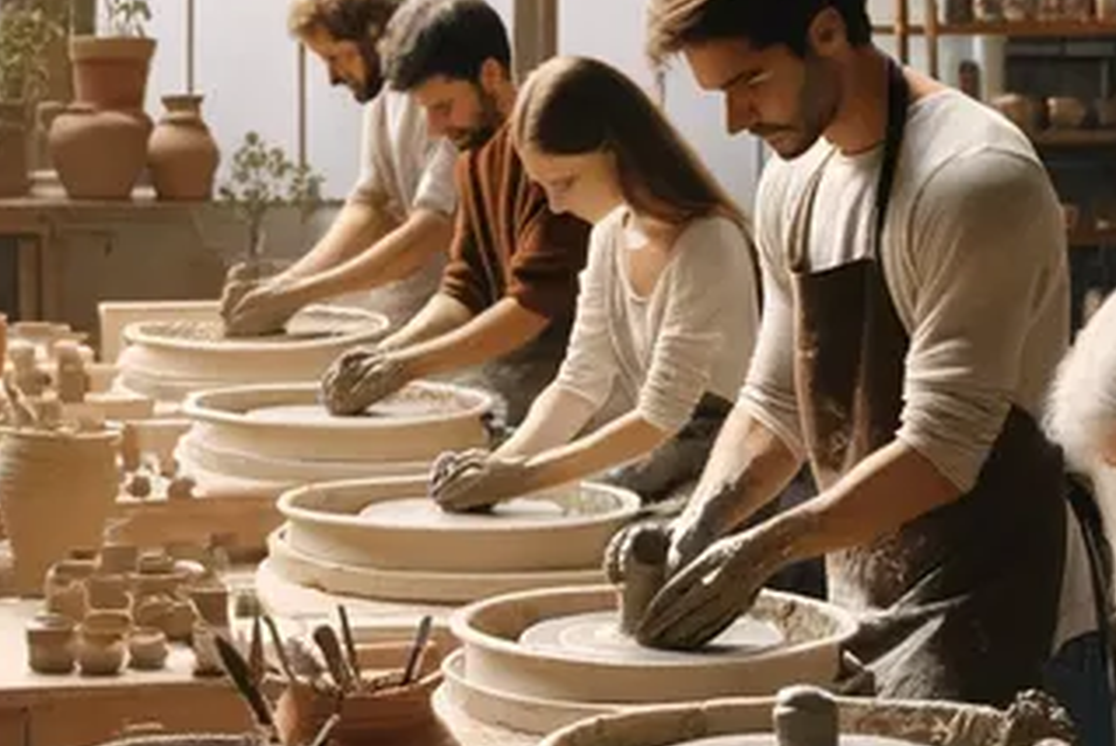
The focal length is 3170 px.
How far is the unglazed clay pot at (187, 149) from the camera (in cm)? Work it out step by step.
Edges: (183, 93), (182, 203)
Real size ≈ 32.8 cm
Apparent size = √((183 − 182)² + (203 − 93)²) = 110 px
Depth = focal length × real size / apparent size = 3170 × 32.8 / 110 = 945.2 cm
